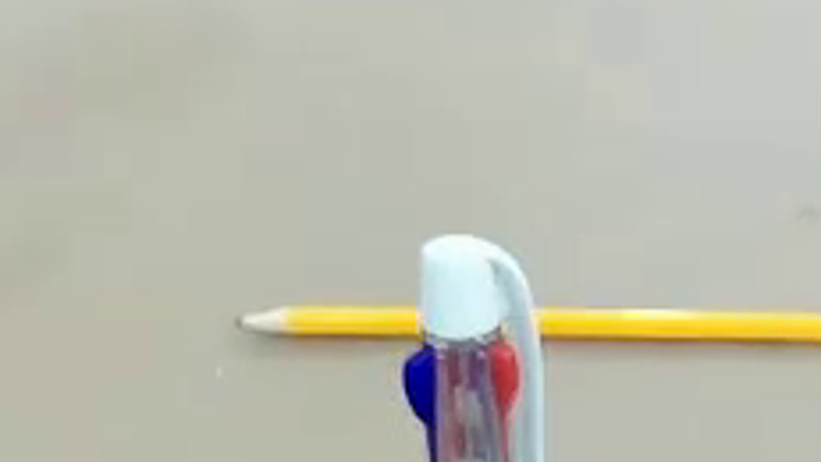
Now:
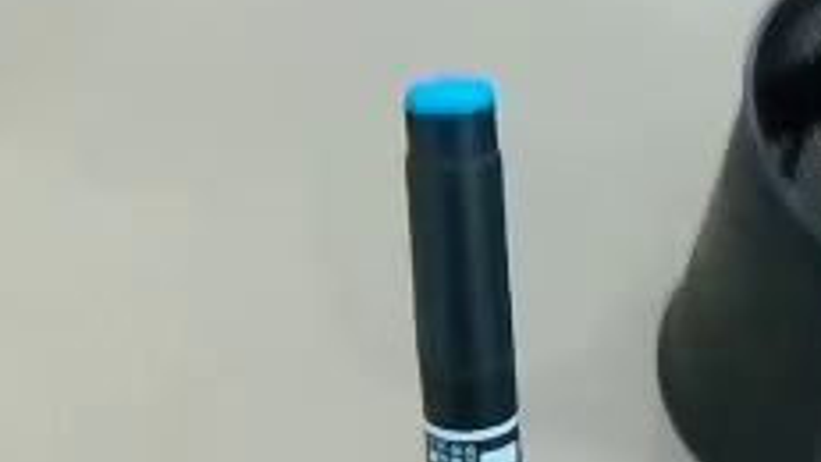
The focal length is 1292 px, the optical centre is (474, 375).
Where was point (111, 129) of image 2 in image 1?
out of view
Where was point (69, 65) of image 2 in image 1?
out of view
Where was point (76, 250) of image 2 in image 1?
out of view
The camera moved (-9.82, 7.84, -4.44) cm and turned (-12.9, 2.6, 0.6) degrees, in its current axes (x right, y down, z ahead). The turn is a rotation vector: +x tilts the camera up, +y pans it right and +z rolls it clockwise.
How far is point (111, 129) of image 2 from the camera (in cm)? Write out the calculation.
In image 1: out of view, so can't triangulate
Depth by eye ≈ 32.9 cm
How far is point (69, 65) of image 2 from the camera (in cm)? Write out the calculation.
In image 1: out of view, so can't triangulate
Depth by eye ≈ 33.9 cm
